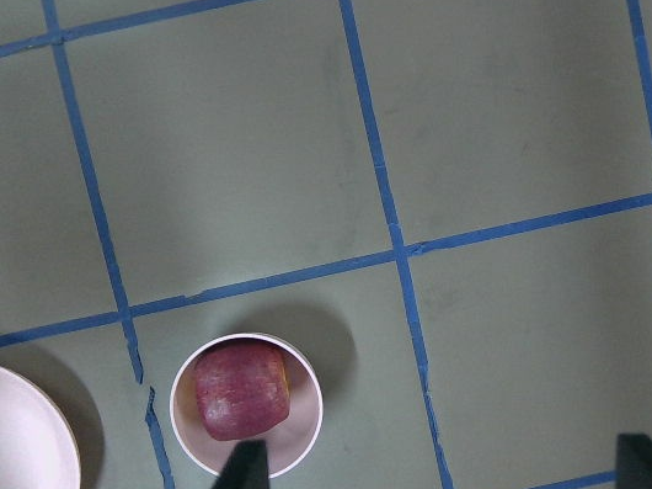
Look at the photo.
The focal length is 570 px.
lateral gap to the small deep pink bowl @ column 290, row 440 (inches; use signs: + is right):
-4.1
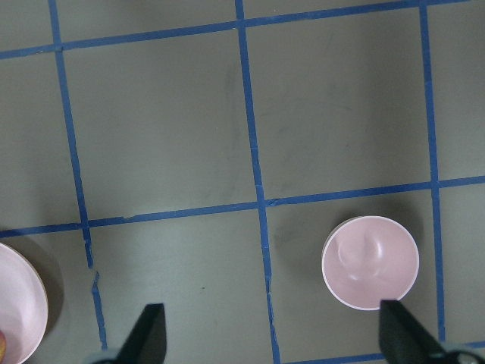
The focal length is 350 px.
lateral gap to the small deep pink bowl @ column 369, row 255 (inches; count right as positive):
+6.1
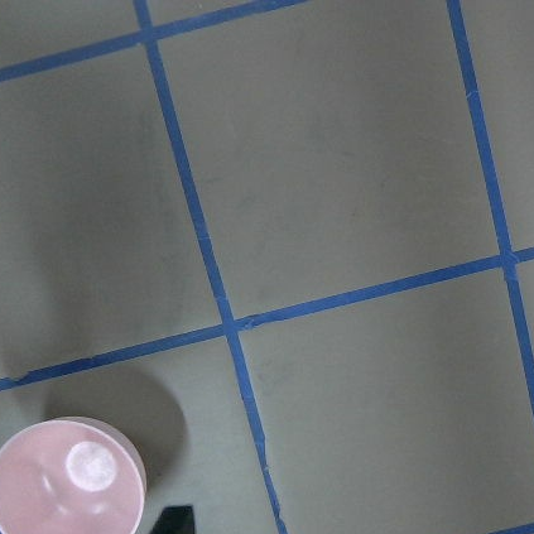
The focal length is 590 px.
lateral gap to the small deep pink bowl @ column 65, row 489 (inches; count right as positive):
-9.4
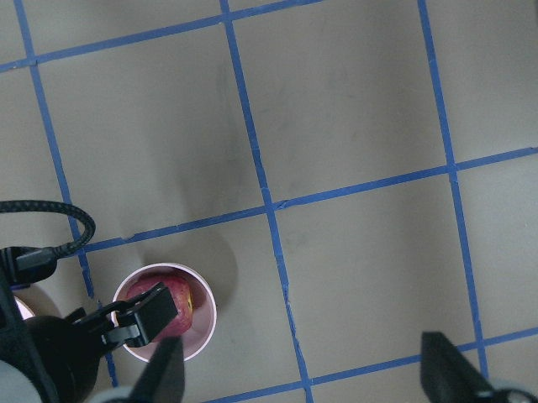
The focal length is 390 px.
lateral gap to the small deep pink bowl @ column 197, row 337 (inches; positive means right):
-4.1
